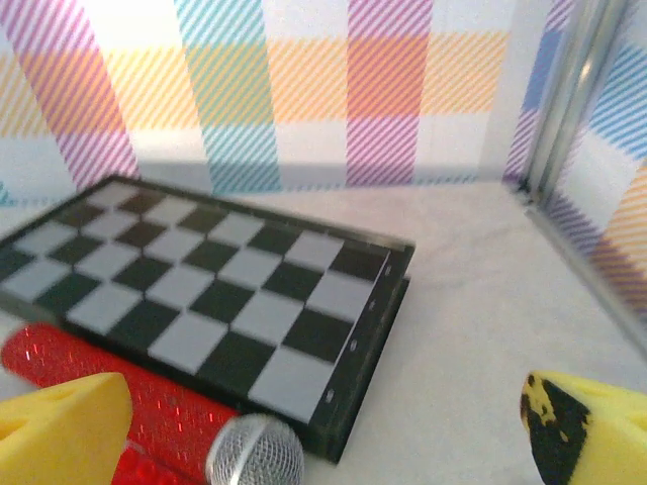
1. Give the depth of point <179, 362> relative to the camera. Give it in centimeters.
The depth is 25.9 cm.
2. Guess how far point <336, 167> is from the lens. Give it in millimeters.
The depth is 516 mm.
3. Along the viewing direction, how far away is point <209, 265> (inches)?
The camera is 13.1 in from point <209, 265>.
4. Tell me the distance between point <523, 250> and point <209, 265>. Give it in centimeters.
roughly 30.6 cm
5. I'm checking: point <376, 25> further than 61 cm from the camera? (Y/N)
N
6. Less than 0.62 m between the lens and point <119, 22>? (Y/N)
Y
